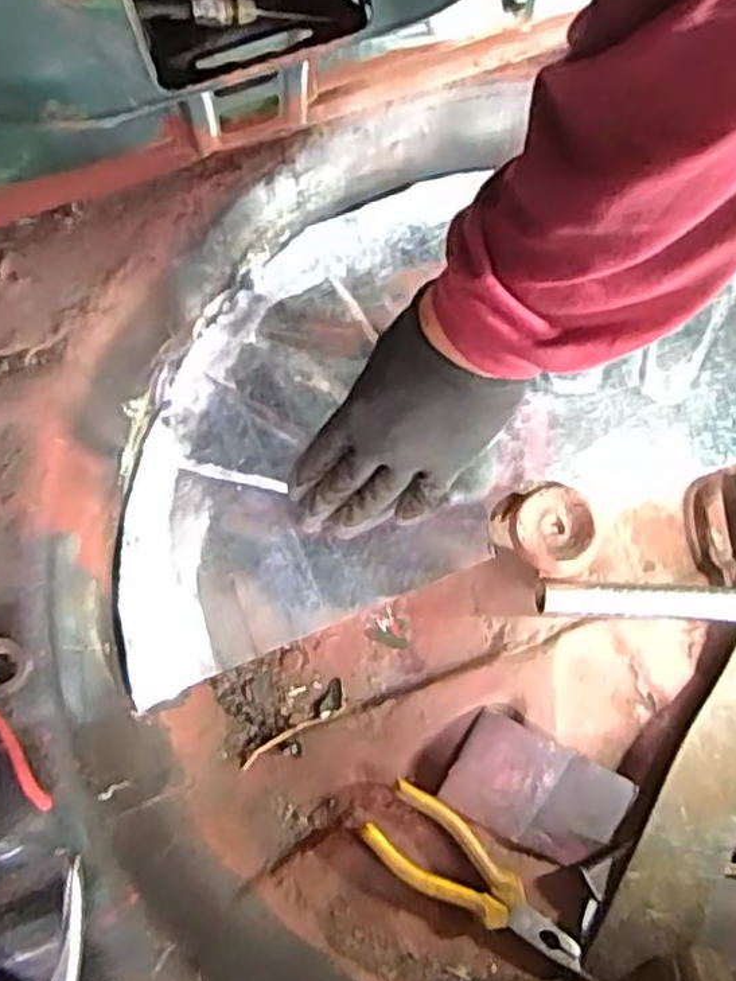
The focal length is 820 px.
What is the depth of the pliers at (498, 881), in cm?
52.2
